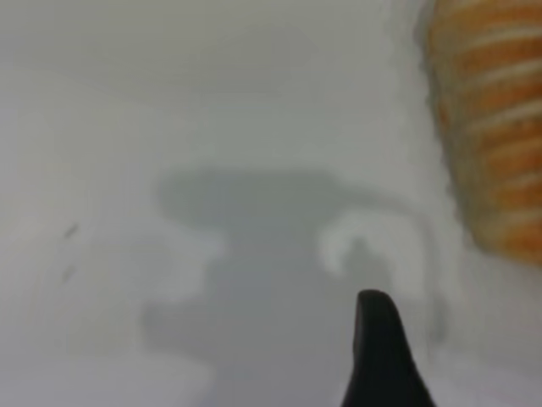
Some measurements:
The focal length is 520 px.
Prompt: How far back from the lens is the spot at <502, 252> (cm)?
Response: Maybe 25.2 centimetres.

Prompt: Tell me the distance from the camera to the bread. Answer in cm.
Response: 24.5 centimetres.

